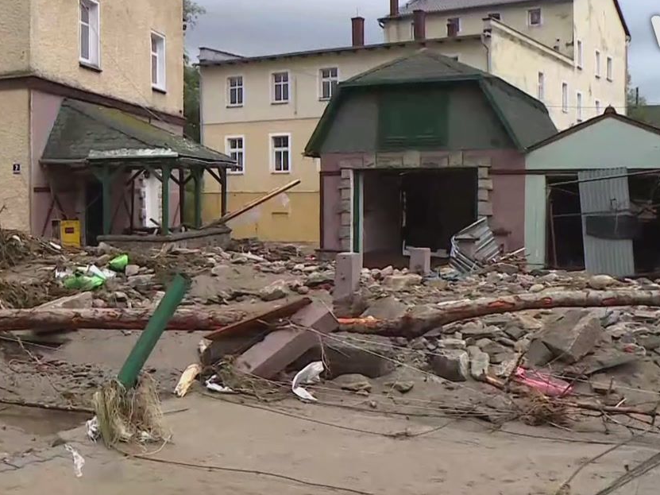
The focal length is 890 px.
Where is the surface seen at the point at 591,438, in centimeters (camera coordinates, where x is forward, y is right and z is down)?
(691, 200, 146)

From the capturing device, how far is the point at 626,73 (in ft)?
159

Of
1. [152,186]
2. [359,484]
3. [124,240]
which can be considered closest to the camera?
[359,484]

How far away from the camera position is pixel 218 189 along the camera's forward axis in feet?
118

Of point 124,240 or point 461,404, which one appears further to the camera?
point 124,240

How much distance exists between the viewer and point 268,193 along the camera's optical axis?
3343cm

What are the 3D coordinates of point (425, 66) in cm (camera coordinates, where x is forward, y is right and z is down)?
(2040, 216, -413)

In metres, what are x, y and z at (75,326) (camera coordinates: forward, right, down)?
(8.08, -2.36, 0.73)

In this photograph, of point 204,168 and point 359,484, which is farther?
point 204,168

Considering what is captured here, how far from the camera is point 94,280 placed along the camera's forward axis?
12.8 m

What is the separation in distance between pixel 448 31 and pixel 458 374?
3121 centimetres

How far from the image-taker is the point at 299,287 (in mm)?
12766

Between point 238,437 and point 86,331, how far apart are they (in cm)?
463

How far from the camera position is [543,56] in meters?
35.1

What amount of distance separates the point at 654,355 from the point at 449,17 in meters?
37.7

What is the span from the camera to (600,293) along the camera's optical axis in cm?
880

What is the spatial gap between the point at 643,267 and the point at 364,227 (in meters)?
6.29

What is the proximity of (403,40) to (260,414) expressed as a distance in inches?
1458

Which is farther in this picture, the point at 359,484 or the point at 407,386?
the point at 407,386

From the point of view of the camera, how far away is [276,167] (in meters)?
33.7

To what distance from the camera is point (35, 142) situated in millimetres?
17926

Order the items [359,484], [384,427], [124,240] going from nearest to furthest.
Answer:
[359,484] < [384,427] < [124,240]

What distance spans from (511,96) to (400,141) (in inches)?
116
